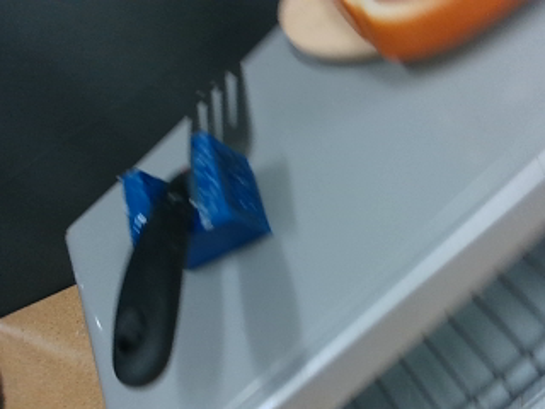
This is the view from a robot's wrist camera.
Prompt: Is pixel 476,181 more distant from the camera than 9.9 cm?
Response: Yes.

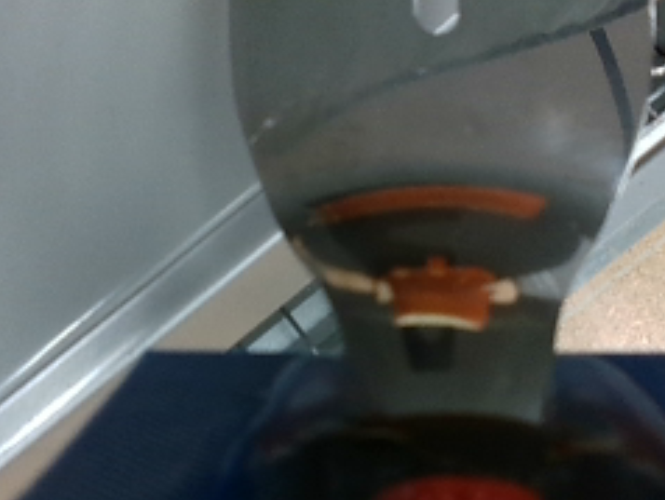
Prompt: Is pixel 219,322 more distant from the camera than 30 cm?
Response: No.

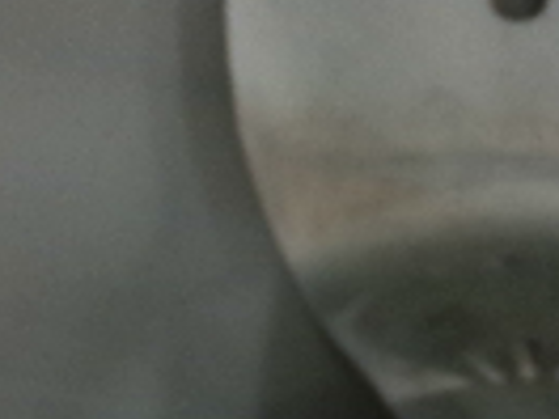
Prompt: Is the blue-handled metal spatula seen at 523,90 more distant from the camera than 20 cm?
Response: No.

